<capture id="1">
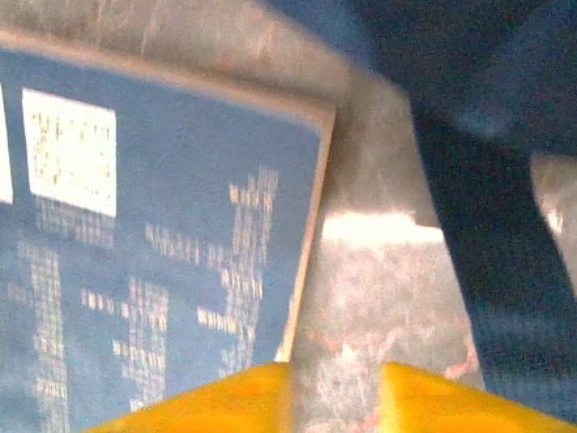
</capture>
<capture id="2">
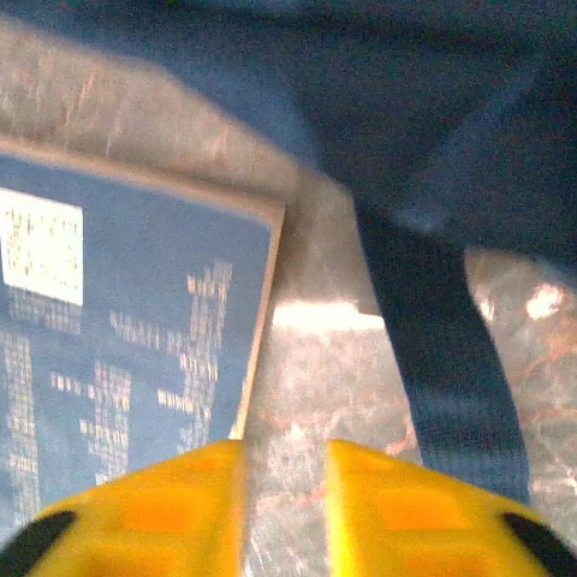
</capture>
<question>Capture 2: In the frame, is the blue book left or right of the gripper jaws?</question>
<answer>left</answer>
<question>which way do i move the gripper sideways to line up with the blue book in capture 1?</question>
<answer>left</answer>
